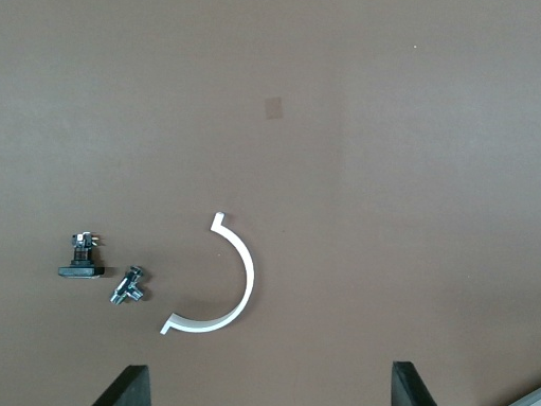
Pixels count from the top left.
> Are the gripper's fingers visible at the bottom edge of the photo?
Yes, two dark gripper fingers show at the bottom edge.
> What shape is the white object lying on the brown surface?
A curved arc
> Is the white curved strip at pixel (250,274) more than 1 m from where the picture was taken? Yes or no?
No.
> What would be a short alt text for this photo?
Three small parts on a brown surface
